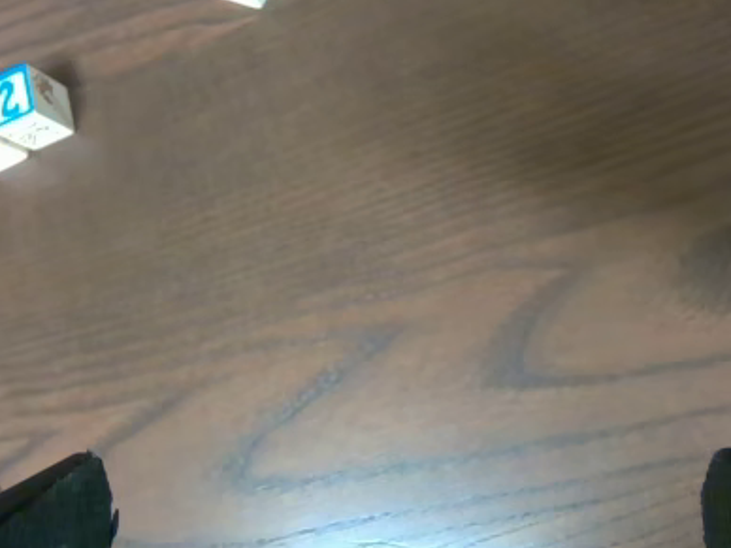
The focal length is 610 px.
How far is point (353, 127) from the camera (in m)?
0.30
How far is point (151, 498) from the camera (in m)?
0.30
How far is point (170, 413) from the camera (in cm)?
30.3
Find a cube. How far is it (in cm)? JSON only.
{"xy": [29, 110], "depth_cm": 30.8}
